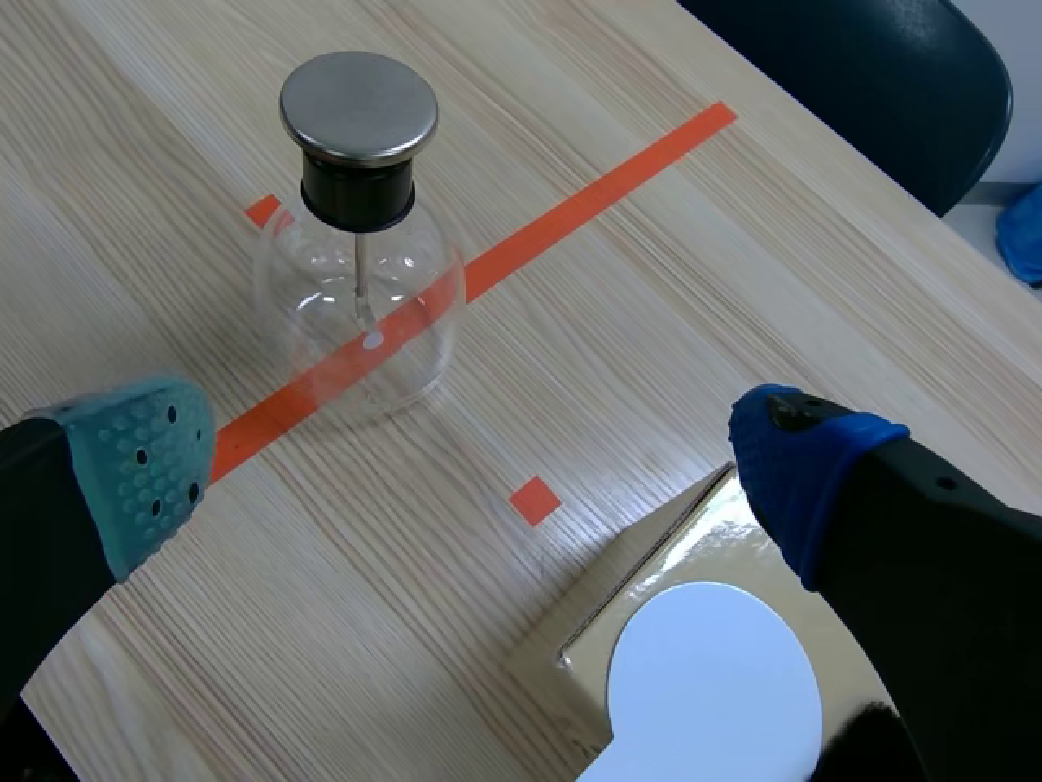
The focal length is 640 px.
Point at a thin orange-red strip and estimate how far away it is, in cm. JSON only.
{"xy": [272, 416], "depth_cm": 30.8}
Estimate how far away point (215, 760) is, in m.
0.246
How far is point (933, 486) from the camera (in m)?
0.075
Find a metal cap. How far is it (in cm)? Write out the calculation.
Pixel: (360, 109)
Endpoints: (280, 109), (437, 109)
Span in pixels = 437 − 280 = 157 px
Physical span ≈ 4.8 cm
Depth = focal length × physical span ÷ span in pixels = 640 × 4.8 ÷ 157 = 19.6 cm
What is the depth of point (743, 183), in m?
0.446
